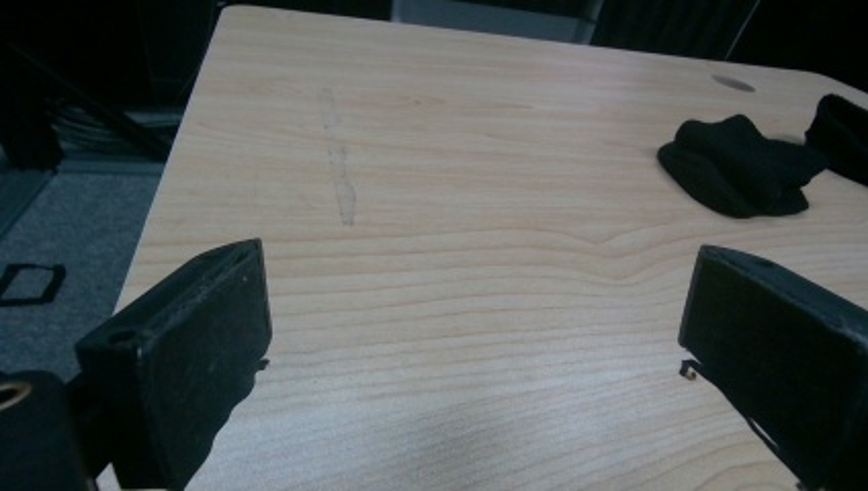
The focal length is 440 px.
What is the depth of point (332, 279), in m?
0.17
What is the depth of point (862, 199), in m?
0.32
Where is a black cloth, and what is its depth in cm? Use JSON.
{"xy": [742, 172], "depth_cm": 26.6}
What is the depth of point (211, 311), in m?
0.07
